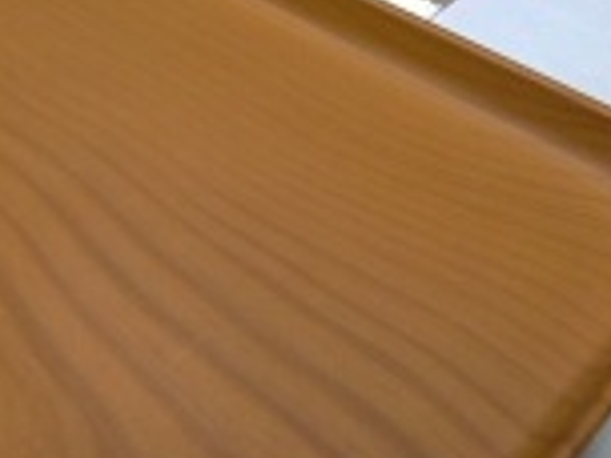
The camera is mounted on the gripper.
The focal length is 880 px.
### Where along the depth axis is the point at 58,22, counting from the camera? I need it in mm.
235 millimeters

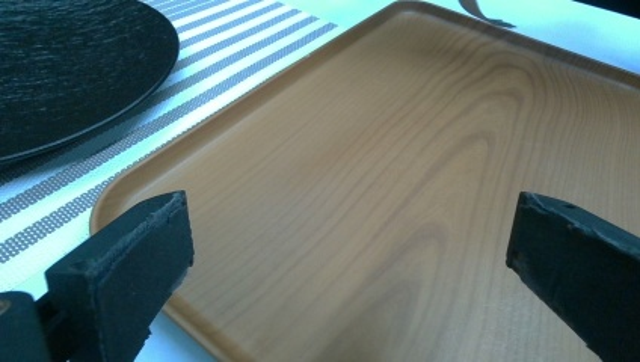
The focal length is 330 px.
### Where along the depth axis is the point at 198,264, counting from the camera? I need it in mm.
150 millimeters

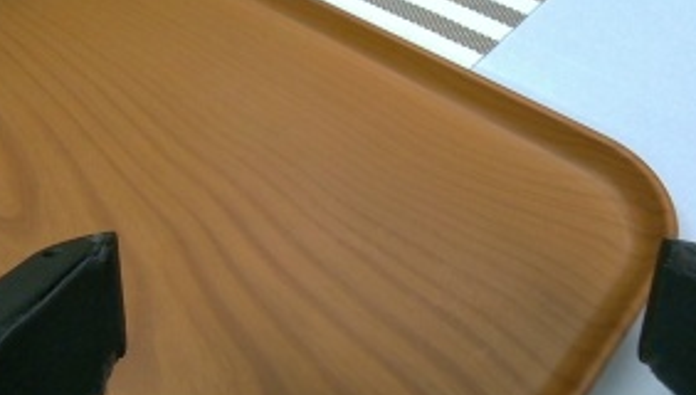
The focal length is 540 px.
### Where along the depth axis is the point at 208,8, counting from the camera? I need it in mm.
249 millimeters

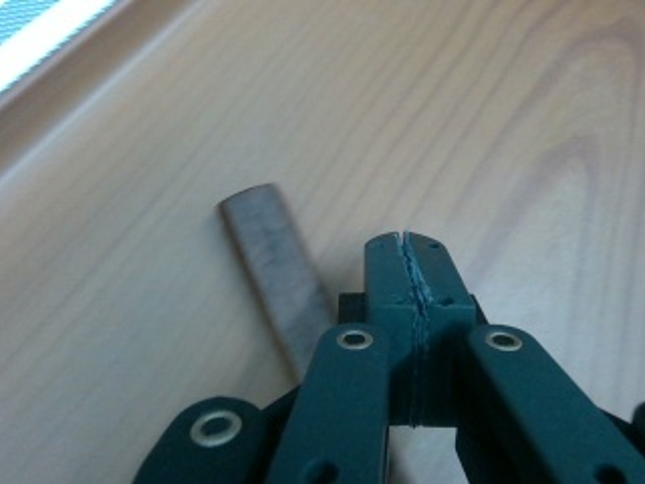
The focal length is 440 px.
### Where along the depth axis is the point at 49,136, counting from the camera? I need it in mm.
123 millimeters

